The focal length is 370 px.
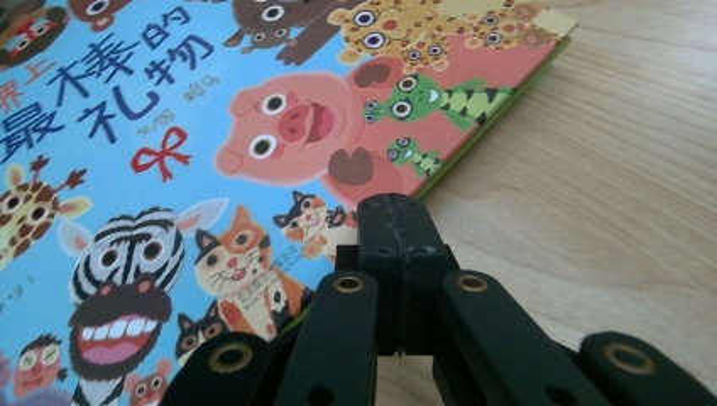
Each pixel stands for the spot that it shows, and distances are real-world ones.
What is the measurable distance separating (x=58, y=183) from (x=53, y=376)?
70 mm

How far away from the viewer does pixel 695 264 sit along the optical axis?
106 mm

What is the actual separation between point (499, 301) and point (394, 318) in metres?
0.021

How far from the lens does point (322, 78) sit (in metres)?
0.123

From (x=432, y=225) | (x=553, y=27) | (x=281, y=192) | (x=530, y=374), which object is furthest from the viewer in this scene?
(x=553, y=27)

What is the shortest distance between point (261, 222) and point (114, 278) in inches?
1.71

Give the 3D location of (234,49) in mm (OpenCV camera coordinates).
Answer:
(-49, -60, 144)

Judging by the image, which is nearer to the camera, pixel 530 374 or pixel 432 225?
pixel 530 374

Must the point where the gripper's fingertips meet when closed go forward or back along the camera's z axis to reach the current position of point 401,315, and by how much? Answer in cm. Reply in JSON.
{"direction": "back", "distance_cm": 4.0}

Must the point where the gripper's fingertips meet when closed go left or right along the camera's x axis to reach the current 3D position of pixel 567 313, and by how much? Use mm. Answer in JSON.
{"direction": "right", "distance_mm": 53}

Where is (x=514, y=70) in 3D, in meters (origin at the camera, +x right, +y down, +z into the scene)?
(0.055, -0.047, 0.129)

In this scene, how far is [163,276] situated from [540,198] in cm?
11.8

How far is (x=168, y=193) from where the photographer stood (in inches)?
4.36

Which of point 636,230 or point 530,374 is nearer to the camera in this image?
point 530,374

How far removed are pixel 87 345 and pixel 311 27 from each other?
0.411ft

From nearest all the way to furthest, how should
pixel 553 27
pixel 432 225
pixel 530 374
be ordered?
pixel 530 374
pixel 432 225
pixel 553 27

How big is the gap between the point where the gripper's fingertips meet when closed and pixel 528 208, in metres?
0.050

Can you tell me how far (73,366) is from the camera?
9.2 cm

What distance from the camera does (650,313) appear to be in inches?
4.07

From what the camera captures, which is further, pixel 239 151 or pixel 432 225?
pixel 239 151

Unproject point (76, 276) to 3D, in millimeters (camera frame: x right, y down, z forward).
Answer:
(-79, 21, 102)

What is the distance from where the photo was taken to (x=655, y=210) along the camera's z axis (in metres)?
0.115

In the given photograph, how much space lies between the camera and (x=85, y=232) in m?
0.111

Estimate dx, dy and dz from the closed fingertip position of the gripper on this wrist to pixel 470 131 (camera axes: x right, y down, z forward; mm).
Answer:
(28, -30, 7)

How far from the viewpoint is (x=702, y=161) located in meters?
0.119

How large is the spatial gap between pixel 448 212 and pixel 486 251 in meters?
0.018

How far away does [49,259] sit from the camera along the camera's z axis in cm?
10.9
